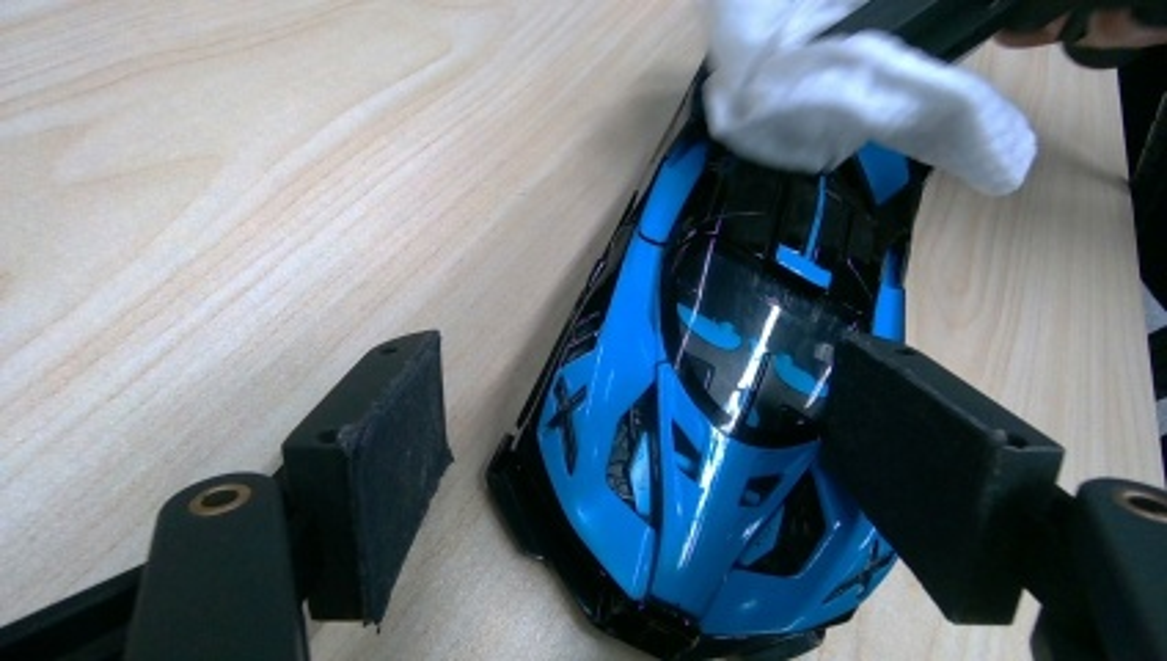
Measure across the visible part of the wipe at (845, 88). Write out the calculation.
Actual span: about 5.8 cm
Endpoints: (711, 72), (1017, 109)
Apparent span = sqrt((1017 - 711)^2 + (109 - 72)^2) = 308 px
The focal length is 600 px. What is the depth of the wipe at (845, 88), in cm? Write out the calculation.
Depth = focal length * actual span / apparent span = 600 * 5.8 / 308 = 11.3 cm
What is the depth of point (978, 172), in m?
0.113
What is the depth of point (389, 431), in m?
0.070
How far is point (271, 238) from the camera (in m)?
0.119
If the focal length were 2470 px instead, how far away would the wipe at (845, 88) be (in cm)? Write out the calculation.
Depth = focal length * actual span / apparent span = 2470 * 5.8 / 308 = 46.5 cm
